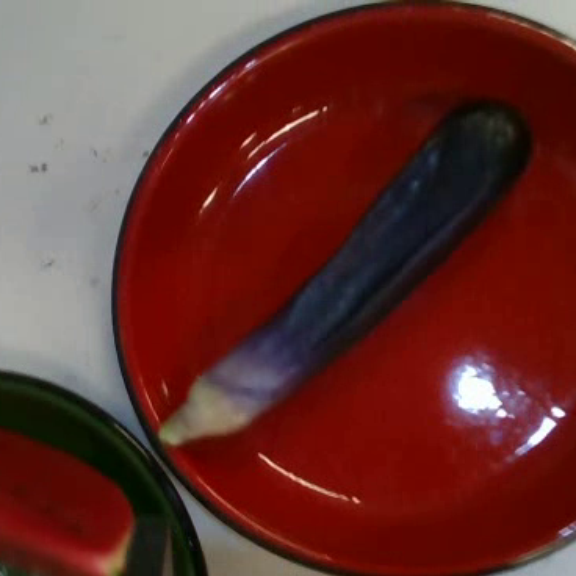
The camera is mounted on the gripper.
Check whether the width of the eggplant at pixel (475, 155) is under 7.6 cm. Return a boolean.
True
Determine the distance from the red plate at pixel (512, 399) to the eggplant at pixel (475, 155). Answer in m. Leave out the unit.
0.106
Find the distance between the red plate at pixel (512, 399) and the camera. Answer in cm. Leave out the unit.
41.2
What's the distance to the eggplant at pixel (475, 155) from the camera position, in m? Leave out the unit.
0.394
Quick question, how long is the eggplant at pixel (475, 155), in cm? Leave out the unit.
18.7
